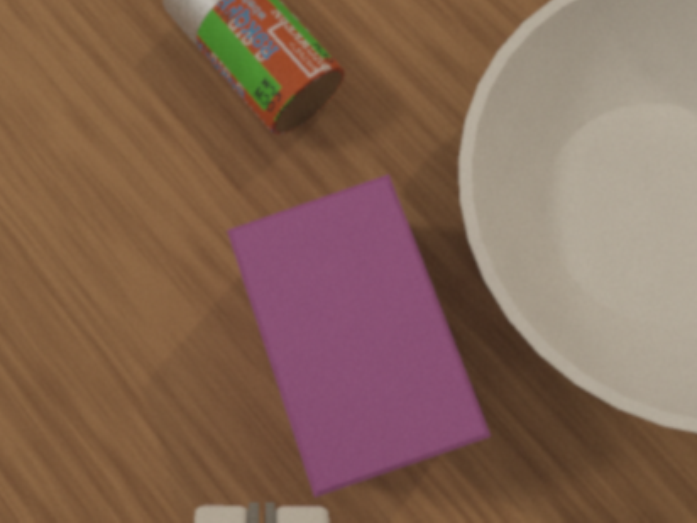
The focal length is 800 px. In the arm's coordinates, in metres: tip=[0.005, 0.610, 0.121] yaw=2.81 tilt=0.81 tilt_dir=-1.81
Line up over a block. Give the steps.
Block: at (356, 335)
Where the gripper would land if lowered vertically: (292, 475)
Gap right in the image ≈ 0.016 m
Gap up in the image ≈ 0.033 m
Image right, in the arm's axes = (cos(yaw), sin(yaw)) = (cos(2.81), sin(2.81)) = (-0.946, 0.326)
Image up, in the arm's axes = (-sin(yaw), cos(yaw)) = (-0.326, -0.946)
Move = gap right × image right + gap up × image up = 0.016 × (-0.946, 0.326) + 0.033 × (-0.326, -0.946) = (-0.026, -0.026) m
Goal = tip + move = (0.005, 0.610) + (-0.026, -0.026) = (-0.021, 0.584) m
Length of the move = √((-0.026)² + (-0.026)²) = 0.037 m
Lined up before the move (within 0.02 m)? 0.037 ≥ 0.02, so no
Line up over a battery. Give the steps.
Battery: at (252, 38)
Where the gripper would land if lowered vertically: (292, 475)
Gap right in the image ≈ -0.009 m
Gap up in the image ≈ 0.113 m
Image right, in the arm's axes = (cos(yaw), sin(yaw)) = (cos(2.81), sin(2.81)) = (-0.946, 0.326)
Image up, in the arm's axes = (-sin(yaw), cos(yaw)) = (-0.326, -0.946)
Move = gap right × image right + gap up × image up = -0.009 × (-0.946, 0.326) + 0.113 × (-0.326, -0.946) = (-0.028, -0.110) m
Goal = tip + move = (0.005, 0.610) + (-0.028, -0.110) = (-0.023, 0.500) m
Length of the move = √((-0.028)² + (-0.110)²) = 0.114 m
Lined up before the move (within 0.02 m)? 0.114 ≥ 0.02, so no
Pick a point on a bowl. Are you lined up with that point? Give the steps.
Bowl: at (657, 192)
Where the gripper would land if lowered vertically: (292, 475)
Gap right in the image ≈ 0.099 m
Gap up in the image ≈ 0.075 m
Image right, in the arm's axes = (cos(yaw), sin(yaw)) = (cos(2.81), sin(2.81)) = (-0.946, 0.326)
Image up, in the arm's axes = (-sin(yaw), cos(yaw)) = (-0.326, -0.946)
Move = gap right × image right + gap up × image up = 0.099 × (-0.946, 0.326) + 0.075 × (-0.326, -0.946) = (-0.118, -0.039) m
Goal = tip + move = (0.005, 0.610) + (-0.118, -0.039) = (-0.113, 0.571) m
Length of the move = √((-0.118)² + (-0.039)²) = 0.124 m
Lined up (within 0.02 m)? 0.124 ≥ 0.02, so no
